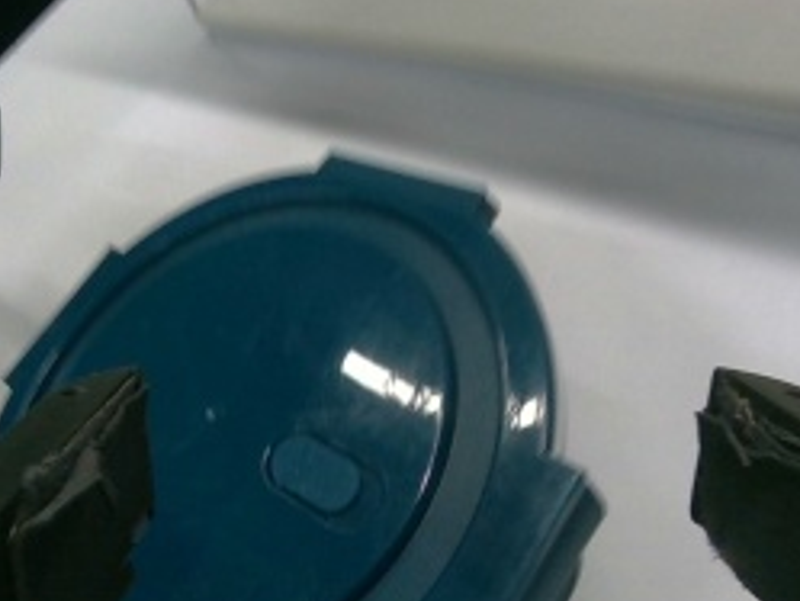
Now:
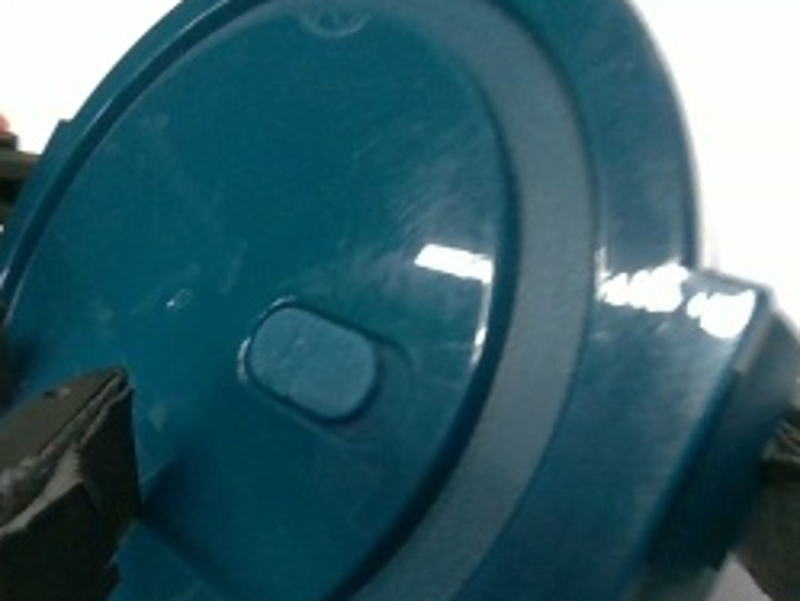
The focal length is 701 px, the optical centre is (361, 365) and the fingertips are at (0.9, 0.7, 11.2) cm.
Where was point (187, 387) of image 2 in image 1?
[219, 476]
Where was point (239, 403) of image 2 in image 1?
[254, 488]
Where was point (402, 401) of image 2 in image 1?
[375, 506]
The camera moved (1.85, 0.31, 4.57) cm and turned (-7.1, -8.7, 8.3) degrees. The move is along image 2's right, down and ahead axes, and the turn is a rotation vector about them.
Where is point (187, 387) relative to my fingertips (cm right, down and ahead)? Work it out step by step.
Match in image 1: (219, 476)
Lens distortion: small
With the camera's turn undone = (219, 476) rotated by (7.1, 8.7, -8.3) degrees = (339, 398)
Shift in x = 339 - 187 = 152 px
Pixels from centre = 339 - 361 = -22 px
Depth = (focal length * move right - pixels from centre * move ahead) / shift = (701 * 1.85 - (-22) * 4.57) / 152 = (1296.85 - (-100.54)) / 152 = 1397.39 / 152 = 9.2 cm
Right of the camera = (x - centre x) * depth / focal length = (187 - 361) * 9.2 / 701 = -2.3 cm
Down from the camera = (y - centre y) * depth / focal length = (387 - 365) * 9.2 / 701 = 0.3 cm
Offset = (right, down, depth) - fingertips = (-2.3, 0.3, 9.2) - (0.9, 0.7, 11.2) = (-3.2, -0.4, -2.0) cm
Is that point where the fingertips would close? maybe
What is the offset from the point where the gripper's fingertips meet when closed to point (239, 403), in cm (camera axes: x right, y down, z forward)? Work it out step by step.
Match in image 1: (254, 488)
Lens distortion: small
With the camera's turn undone = (254, 488) rotated by (7.1, 8.7, -8.3) degrees = (374, 405)
Shift in x = 374 - 239 = 135 px
Pixels from centre = 374 - 361 = 13 px
Depth = (focal length * move right - pixels from centre * move ahead) / shift = (701 * 1.85 - 13 * 4.57) / 135 = (1296.85 - 59.41) / 135 = 1237.44 / 135 = 9.2 cm
Right of the camera = (x - centre x) * depth / focal length = (239 - 361) * 9.2 / 701 = -1.6 cm
Down from the camera = (y - centre y) * depth / focal length = (403 - 365) * 9.2 / 701 = 0.5 cm
Offset = (right, down, depth) - fingertips = (-1.6, 0.5, 9.2) - (0.9, 0.7, 11.2) = (-2.5, -0.2, -2.0) cm
Is that point where the fingertips would close? maybe
